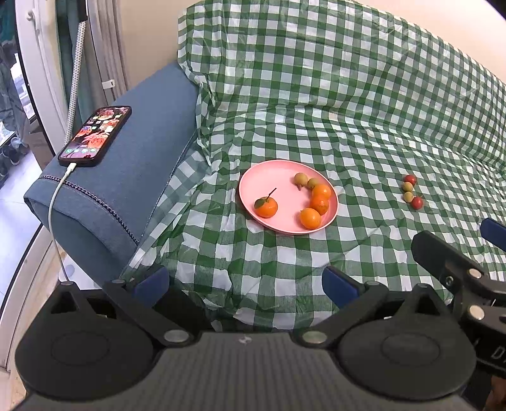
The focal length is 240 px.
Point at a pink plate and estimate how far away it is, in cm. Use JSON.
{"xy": [277, 177], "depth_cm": 50.7}
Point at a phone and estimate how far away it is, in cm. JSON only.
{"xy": [95, 135], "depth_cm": 29.9}
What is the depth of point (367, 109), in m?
0.686
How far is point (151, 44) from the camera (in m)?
0.784
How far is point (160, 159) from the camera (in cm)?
39.9
